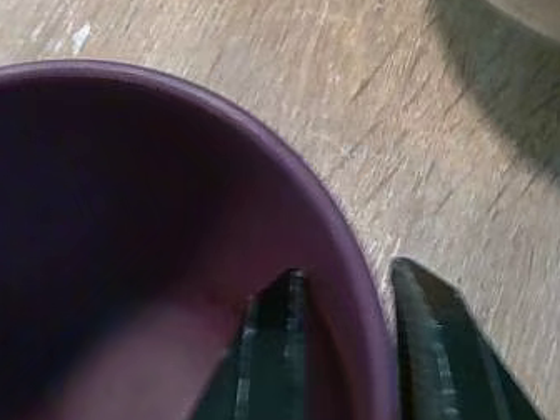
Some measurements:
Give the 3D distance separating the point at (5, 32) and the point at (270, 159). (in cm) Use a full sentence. Going straight from the point at (5, 32) to the point at (270, 159) covers 13.7 centimetres.
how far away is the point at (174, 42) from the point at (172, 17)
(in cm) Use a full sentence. Measured in 3D, the distance from the point at (172, 17) to the point at (174, 42) is 0.9 centimetres.
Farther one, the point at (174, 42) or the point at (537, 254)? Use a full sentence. Between the point at (174, 42) and the point at (537, 254), the more distant from the lens is the point at (174, 42).
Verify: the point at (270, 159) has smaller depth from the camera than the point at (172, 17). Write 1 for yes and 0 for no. 1
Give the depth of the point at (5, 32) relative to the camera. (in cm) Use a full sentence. In camera coordinates, the point at (5, 32) has a depth of 19.5 centimetres.
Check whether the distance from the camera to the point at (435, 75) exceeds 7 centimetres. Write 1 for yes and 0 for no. 1
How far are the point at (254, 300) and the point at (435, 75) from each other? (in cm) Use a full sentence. Between the point at (254, 300) and the point at (435, 75), the distance is 10.0 centimetres.
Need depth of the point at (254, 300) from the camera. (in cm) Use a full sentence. From the lens, the point at (254, 300) is about 8.3 centimetres away.
